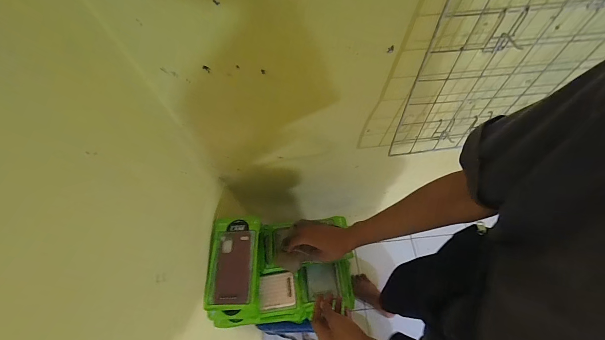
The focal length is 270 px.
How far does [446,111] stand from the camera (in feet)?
1.99

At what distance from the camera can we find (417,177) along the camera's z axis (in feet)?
2.90

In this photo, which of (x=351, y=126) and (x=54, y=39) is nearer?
(x=54, y=39)

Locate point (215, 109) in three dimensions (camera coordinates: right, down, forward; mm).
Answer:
(-173, -120, 533)

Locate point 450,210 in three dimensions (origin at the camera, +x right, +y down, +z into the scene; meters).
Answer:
(0.244, 0.067, 0.443)

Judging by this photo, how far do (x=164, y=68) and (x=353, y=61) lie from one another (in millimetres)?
313

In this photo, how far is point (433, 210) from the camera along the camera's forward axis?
461 millimetres

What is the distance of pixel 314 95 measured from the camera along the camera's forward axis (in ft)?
1.73

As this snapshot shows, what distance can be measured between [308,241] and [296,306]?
0.604 ft

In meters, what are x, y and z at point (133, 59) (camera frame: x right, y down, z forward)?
(-0.261, -0.170, 0.413)

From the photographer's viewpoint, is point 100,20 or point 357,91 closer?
point 100,20

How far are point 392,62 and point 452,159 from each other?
46.7 cm

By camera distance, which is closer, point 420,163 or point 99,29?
point 99,29

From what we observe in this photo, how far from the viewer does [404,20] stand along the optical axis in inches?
16.00

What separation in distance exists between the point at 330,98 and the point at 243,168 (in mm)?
347

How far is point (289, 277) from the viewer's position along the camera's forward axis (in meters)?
0.68

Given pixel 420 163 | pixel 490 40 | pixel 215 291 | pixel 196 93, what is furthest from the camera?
pixel 420 163

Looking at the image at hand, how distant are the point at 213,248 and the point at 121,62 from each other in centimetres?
45.1

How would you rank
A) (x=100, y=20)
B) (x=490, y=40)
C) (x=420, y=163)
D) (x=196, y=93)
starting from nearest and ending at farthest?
1. (x=100, y=20)
2. (x=490, y=40)
3. (x=196, y=93)
4. (x=420, y=163)

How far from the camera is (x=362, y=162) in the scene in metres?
0.80

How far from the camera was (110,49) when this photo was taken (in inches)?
15.43

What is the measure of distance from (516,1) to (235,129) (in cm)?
52.7

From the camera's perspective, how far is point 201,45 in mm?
410
